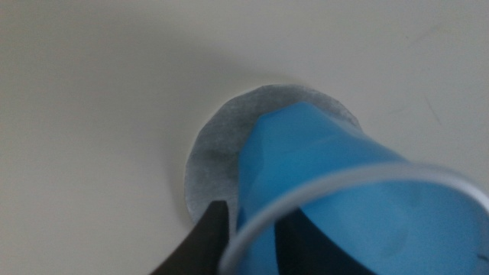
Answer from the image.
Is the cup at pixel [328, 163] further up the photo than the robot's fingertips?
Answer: Yes
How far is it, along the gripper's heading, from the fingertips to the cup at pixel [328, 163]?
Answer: 47 millimeters
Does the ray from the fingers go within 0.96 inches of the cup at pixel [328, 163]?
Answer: No
